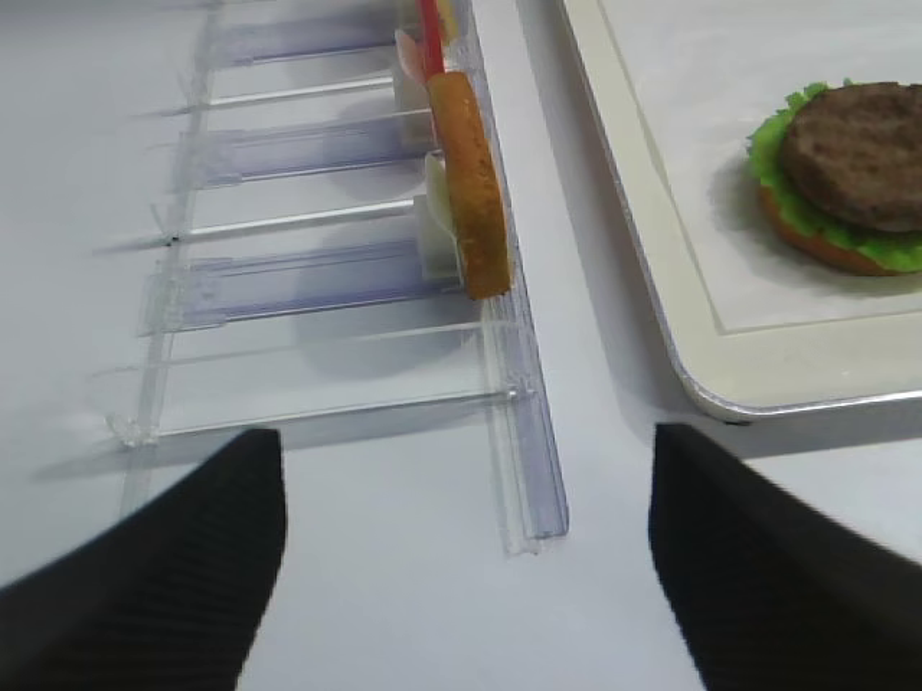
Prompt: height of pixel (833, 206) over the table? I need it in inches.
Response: 1.5 in

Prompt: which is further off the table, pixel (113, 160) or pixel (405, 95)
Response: pixel (405, 95)

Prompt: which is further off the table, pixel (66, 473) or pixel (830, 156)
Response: pixel (830, 156)

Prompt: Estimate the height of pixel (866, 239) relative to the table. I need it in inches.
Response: 1.1 in

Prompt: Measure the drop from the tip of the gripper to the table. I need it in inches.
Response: 6.5 in

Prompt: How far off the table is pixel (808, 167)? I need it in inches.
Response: 1.8 in

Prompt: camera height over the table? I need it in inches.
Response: 11.0 in

